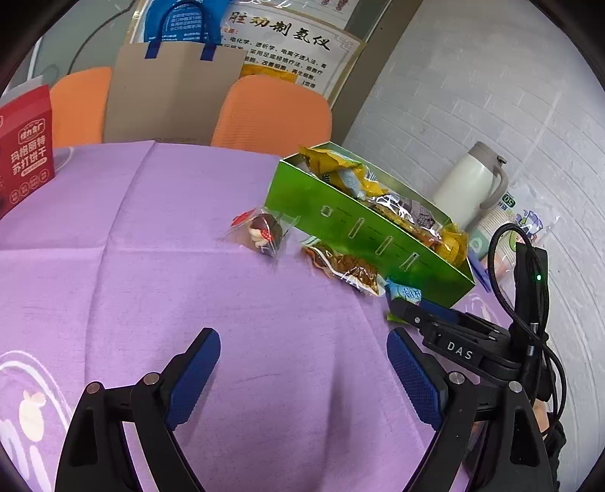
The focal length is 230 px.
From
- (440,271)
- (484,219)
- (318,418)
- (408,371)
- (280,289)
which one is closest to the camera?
(408,371)

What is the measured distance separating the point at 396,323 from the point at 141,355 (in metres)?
0.241

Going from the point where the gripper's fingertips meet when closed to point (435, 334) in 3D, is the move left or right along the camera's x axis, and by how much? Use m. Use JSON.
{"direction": "right", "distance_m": 0.099}

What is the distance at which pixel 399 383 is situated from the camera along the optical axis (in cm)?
18.3

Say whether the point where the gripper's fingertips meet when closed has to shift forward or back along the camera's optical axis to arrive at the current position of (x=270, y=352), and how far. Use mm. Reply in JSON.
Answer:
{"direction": "forward", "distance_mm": 34}

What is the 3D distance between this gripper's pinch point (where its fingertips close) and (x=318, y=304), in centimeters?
8.5

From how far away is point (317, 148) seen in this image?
1.117 ft

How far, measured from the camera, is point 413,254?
0.242m

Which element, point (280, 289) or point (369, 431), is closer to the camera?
point (369, 431)

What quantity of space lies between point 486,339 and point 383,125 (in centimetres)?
94.0

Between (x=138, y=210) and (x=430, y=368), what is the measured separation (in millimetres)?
279

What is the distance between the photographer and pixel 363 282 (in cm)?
22.7

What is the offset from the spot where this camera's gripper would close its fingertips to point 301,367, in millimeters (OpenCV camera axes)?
(-1, 42, 35)

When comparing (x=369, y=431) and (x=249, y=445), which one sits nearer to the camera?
(x=249, y=445)

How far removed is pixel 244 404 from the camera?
13.1 centimetres

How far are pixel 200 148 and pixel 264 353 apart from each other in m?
0.358

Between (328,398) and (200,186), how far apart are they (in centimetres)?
27.6

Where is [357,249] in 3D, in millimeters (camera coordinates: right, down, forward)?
(62, -19, 268)

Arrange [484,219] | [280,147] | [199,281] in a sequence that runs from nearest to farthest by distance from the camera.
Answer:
[199,281], [484,219], [280,147]

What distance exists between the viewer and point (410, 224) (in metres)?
0.257

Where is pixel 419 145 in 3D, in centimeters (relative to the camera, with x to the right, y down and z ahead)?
(40.3, -41.8, 65.8)

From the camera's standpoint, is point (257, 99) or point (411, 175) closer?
point (257, 99)

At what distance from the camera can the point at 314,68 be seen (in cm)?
72.1

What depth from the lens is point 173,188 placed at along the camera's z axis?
0.246 meters

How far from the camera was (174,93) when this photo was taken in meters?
0.467

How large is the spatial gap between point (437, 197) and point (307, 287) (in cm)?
47.5

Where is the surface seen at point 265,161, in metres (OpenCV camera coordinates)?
(-0.069, -0.189, 0.385)
